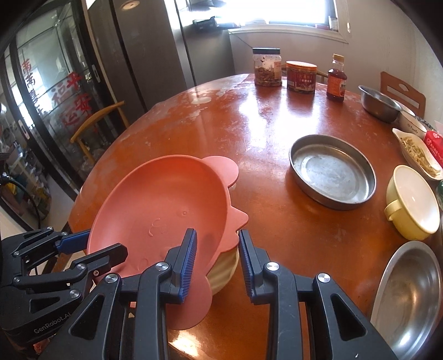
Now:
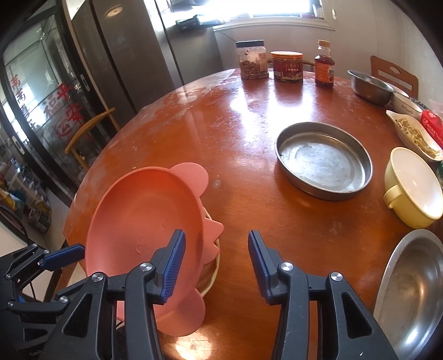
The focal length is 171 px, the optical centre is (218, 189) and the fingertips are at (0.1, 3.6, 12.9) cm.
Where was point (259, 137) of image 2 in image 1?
[273, 144]
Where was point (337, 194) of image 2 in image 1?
[342, 204]
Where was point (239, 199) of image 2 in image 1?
[252, 202]
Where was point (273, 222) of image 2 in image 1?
[283, 226]
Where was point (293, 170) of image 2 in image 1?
[305, 179]
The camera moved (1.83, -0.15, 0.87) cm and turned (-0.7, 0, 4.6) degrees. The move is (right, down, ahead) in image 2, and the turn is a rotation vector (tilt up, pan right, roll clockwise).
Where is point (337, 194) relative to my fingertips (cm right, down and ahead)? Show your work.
Same point in image 1: (342, 204)
Lens distortion: too large to triangulate
Depth by eye ≈ 14.5 cm
Right of the camera ≈ 12.2 cm
Down from the camera ≈ 0.5 cm
From the fingertips = (right, down, depth) - fingertips = (12.2, 0.5, 14.5) - (0.1, 3.6, 12.9) = (12.1, -3.1, 1.6) cm
Between the fingers? no
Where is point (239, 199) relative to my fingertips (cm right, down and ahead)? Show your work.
Same point in image 1: (252, 202)
Lens distortion: small
Without the rotation = (252, 202) rotated by (0.7, 0, -4.6) degrees = (253, 197)
Parallax in x = 253 - 239 = 14 px
Pixels from centre = 253 - 218 = 35 px
Depth = (focal length × move right - pixels from centre × move ahead) / parallax = (171 × 1.83 - 35 × 0.87) / 14 = (312.93 - 30.45) / 14 = 282.48 / 14 = 20.2 cm
Right of the camera = (x - centre x) × depth / focal length = (239 - 218) × 20.2 / 171 = 2.5 cm
Down from the camera = (y - centre y) × depth / focal length = (199 - 189) × 20.2 / 171 = 1.2 cm
From the fingertips = (right, down, depth) - fingertips = (2.5, 1.2, 20.2) - (0.1, 3.6, 12.9) = (2.4, -2.4, 7.3) cm
Between the fingers? no
